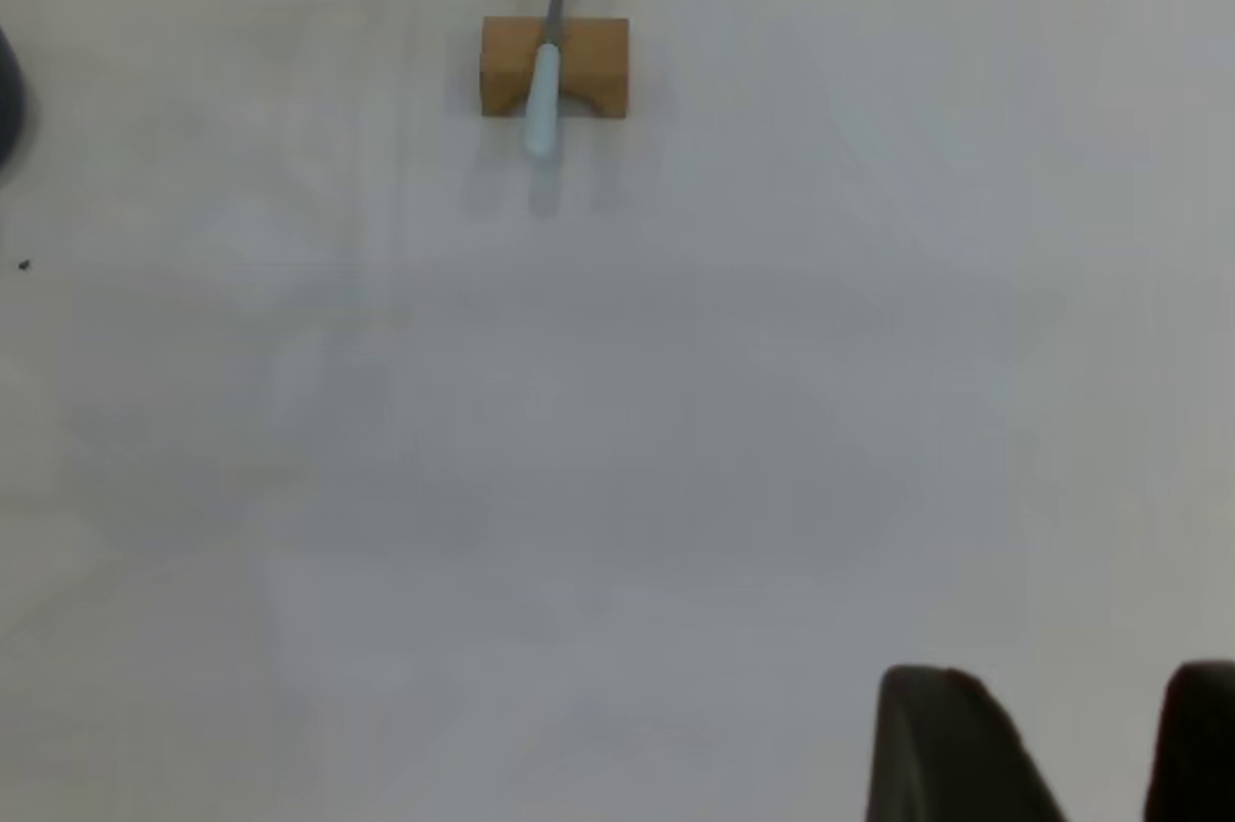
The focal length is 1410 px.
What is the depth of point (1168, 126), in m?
0.584
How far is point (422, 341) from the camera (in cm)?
53.9
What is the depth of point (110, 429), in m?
0.522
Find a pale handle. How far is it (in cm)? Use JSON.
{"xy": [541, 137], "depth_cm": 55.1}
